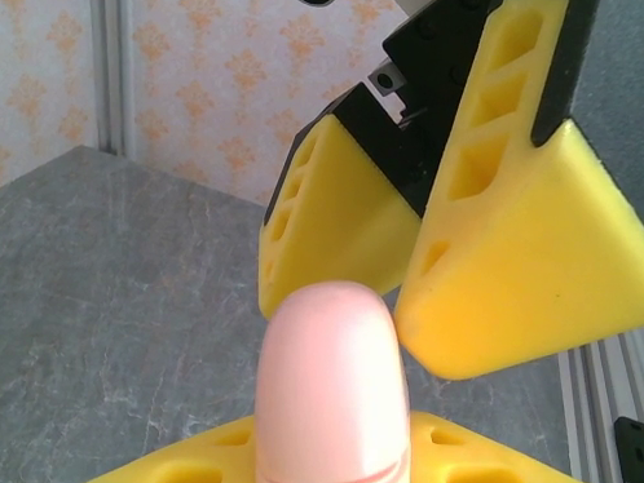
Where along the depth axis is pixel [520, 252], counting from the camera? Reply in plain English.
Answer:
As far as I can tell, pixel [520, 252] is 7.0 cm from the camera.
How far apart, point to point, are pixel [92, 384] and pixel [489, 17]? Reply in plain English.
Answer:
Pixel [92, 384] and pixel [489, 17] sit about 44.1 cm from each other.
Estimate the distance between the camera and pixel [282, 386]. Reply in plain English.
Answer:
The range from the camera to pixel [282, 386] is 6.3 cm.
From this vantage point, how far off is pixel [554, 395]? Reply in plain English.
Answer:
Looking through the camera, pixel [554, 395] is about 52.8 cm away.
